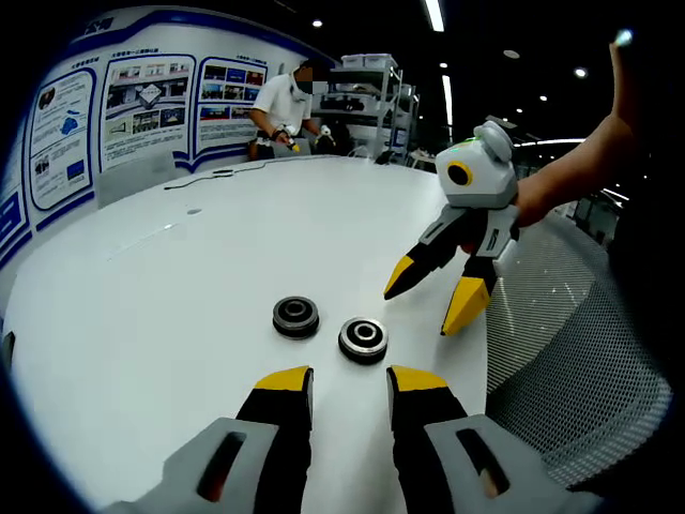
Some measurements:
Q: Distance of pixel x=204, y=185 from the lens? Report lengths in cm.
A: approximately 67 centimetres
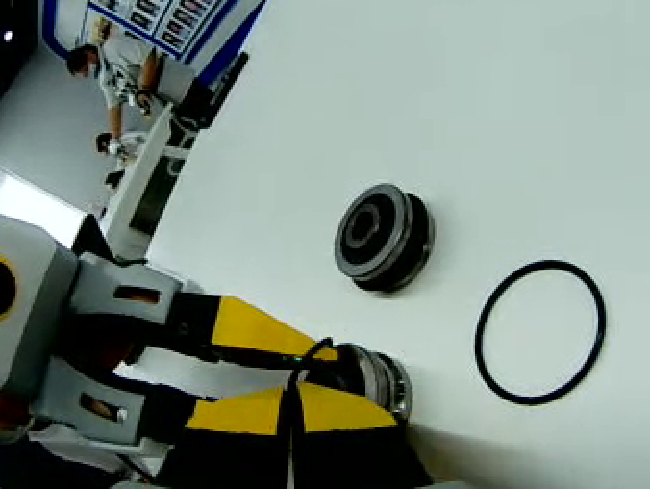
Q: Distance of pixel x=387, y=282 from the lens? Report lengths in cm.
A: approximately 16 centimetres
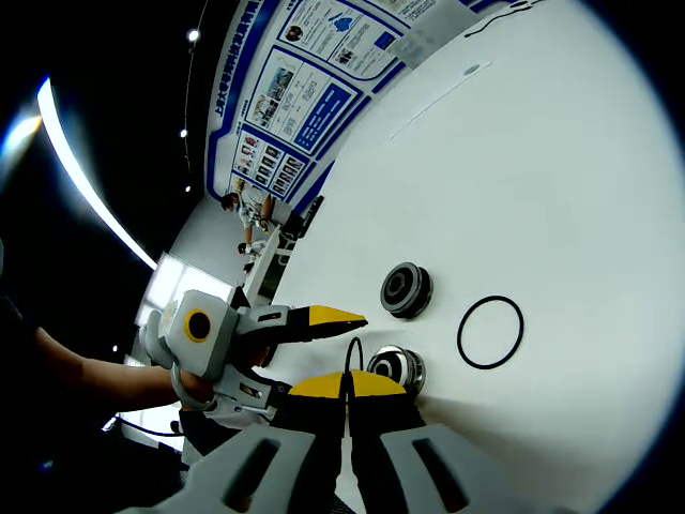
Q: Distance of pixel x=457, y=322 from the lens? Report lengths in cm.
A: approximately 13 centimetres
